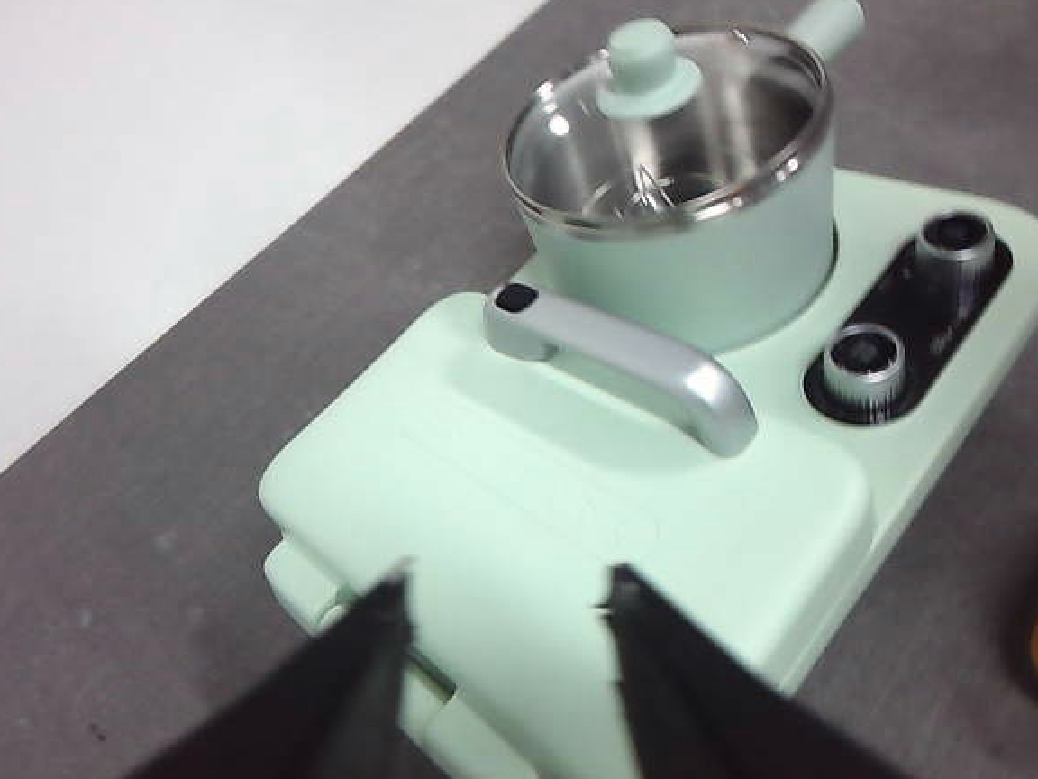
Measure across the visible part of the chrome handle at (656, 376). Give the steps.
Physical size ≈ 13.8 cm
Opposite edges: (488, 297), (757, 424)
Size in pixels = sqrt((757 - 488)^2 + (424 - 297)^2) = 297 px
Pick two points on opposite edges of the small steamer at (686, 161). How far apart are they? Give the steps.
Physical size ≈ 16.1 cm
Opposite edges: (507, 140), (830, 179)
Size in pixels = sqrt((830 - 507)^2 + (179 - 140)^2) = 325 px
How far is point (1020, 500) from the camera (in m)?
0.374
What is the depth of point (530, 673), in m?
0.300
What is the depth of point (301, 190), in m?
0.736
